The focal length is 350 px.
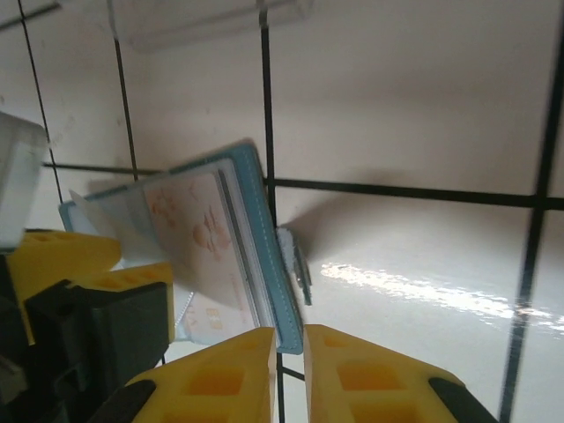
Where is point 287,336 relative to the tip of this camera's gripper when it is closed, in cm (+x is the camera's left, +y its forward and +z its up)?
(-0.1, 8.1, -2.6)

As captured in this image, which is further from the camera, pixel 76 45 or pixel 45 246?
pixel 76 45

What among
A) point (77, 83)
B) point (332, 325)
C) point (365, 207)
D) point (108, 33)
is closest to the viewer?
point (365, 207)

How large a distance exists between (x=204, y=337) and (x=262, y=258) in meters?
0.076

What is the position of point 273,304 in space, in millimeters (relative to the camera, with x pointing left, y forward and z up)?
(4, 173, -44)

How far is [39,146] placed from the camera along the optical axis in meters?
0.108

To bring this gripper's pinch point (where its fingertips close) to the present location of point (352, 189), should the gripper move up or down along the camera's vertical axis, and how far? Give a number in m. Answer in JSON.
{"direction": "up", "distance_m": 0.045}

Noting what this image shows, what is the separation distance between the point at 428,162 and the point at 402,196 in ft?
0.050

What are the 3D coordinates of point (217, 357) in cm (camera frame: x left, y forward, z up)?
(1.3, 7.2, -2.9)

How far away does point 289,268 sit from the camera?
16.4 centimetres

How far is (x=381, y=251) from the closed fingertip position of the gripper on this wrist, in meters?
0.062

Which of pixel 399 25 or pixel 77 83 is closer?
pixel 399 25

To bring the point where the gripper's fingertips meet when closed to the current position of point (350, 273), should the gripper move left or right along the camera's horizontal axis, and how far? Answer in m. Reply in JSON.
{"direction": "right", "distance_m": 0.027}

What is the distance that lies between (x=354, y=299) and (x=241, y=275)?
60 millimetres

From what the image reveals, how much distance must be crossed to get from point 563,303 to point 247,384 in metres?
0.107

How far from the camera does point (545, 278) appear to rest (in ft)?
0.361

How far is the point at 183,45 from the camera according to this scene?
6.55 inches

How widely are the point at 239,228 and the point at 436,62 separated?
0.109 metres

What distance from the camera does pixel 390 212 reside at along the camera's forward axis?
5.20 inches

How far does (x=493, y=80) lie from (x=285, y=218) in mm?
93

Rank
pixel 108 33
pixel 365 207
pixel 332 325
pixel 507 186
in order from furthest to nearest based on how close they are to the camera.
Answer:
pixel 108 33 > pixel 332 325 > pixel 365 207 > pixel 507 186

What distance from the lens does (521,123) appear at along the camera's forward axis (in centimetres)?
10.4

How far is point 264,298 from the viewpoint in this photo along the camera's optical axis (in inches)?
6.90

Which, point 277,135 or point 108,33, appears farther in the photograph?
point 108,33

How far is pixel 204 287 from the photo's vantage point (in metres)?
0.193

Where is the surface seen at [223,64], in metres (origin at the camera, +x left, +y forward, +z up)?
(0.026, 0.157, 0.068)

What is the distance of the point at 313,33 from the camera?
0.131 m
